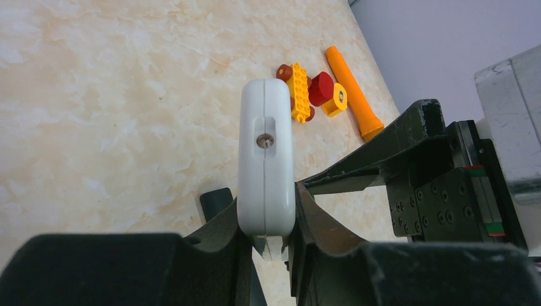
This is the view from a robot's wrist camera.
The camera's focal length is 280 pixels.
Could you figure out which of pixel x=165, y=146 and the slim white plastic remote control located at x=266, y=159 is farther away?
Answer:
pixel x=165, y=146
Estimate how far from the lens pixel x=110, y=111 is. (Unit: cm)
Answer:
about 28.8 centimeters
Need the closer of pixel x=100, y=218 and the orange carrot-shaped cone located at x=353, y=92 to the camera.
Answer:
pixel x=100, y=218
What is the distance between the orange carrot-shaped cone located at x=353, y=92 and the slim white plastic remote control located at x=266, y=159, measured point to point (cm)?
Answer:
about 53.1 centimeters
What's the depth of pixel x=176, y=167 in this frame (cm)?
Answer:
about 31.2 centimeters
Which is farther out, pixel x=67, y=60 or pixel x=333, y=195?
Answer:
pixel x=333, y=195
